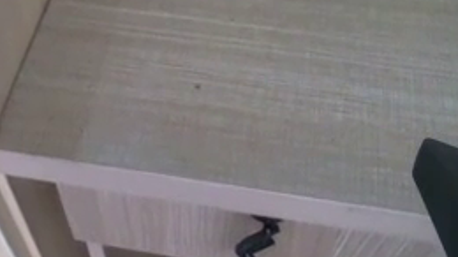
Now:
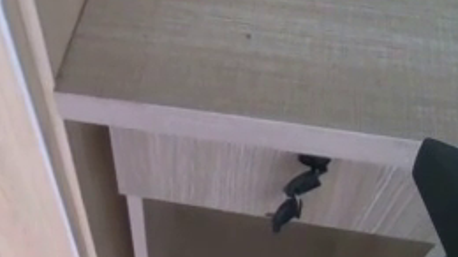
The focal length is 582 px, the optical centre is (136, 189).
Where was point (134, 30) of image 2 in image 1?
[78, 80]
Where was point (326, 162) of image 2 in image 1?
[278, 223]
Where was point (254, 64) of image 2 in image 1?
[202, 118]
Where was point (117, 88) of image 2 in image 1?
[55, 145]
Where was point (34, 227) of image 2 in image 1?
out of view
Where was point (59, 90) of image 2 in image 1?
out of view
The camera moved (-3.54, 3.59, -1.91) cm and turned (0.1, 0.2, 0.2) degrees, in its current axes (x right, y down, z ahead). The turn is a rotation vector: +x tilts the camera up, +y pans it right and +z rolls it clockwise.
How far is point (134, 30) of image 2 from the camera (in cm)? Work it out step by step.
In image 1: (78, 80)
Lens distortion: small
Corrected for the turn = (78, 80) rotated by (-0.1, -0.2, -0.2) degrees = (76, 81)
Disparity in x = 76 - 134 = -58 px
Pixels from centre = 76 - 136 = -60 px
Depth = (focal length × move right - pixels from centre × move ahead) / disparity = (582 × (-3.54) - (-60) × (-1.91)) / (-58) = (-2060.28 - 114.6) / (-58) = -2174.88 / (-58) = 37.5 cm
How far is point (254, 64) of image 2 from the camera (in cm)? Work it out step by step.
In image 1: (202, 118)
Lens distortion: small
Corrected for the turn = (202, 118) rotated by (-0.1, -0.2, -0.2) degrees = (200, 119)
Disparity in y = 119 - 64 = 55 px
Pixels from centre = 119 - 189 = -70 px
Depth = (focal length × move down - pixels from centre × move ahead) / disparity = (582 × 3.59 - (-70) × (-1.91)) / 55 = (2089.38 - 133.7) / 55 = 1955.68 / 55 = 35.6 cm
